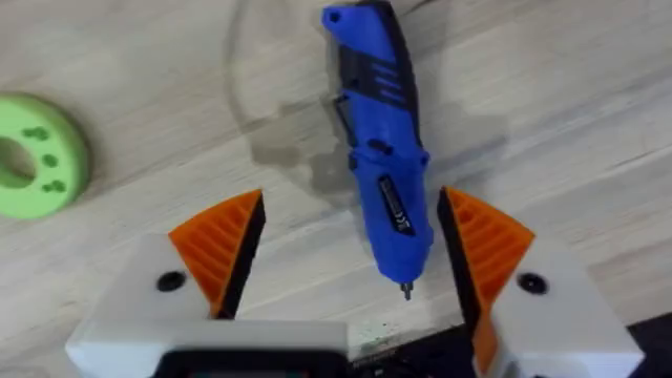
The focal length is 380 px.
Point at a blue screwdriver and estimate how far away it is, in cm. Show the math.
Location: (380, 158)
Endpoints: (349, 156), (421, 143)
Apparent size = √((421 − 349)² + (156 − 143)²) = 73 px
Real size ≈ 4.9 cm
Distance from the camera = focal length × real size ÷ apparent size = 380 × 4.9 ÷ 73 = 25.5 cm
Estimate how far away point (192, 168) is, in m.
0.293
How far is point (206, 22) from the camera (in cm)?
25.7
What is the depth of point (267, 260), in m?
0.326
